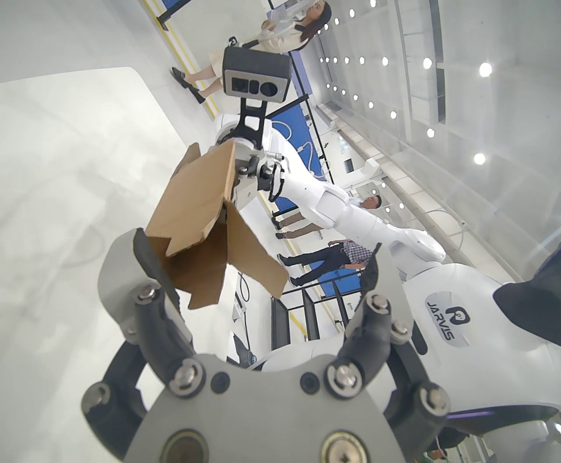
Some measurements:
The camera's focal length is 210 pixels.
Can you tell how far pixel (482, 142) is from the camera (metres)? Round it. 3.0 metres.
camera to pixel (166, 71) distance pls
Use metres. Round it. 1.9 metres.
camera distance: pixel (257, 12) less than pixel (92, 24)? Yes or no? No.
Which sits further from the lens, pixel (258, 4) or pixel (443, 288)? Pixel (258, 4).
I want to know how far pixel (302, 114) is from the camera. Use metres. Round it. 2.5 metres.
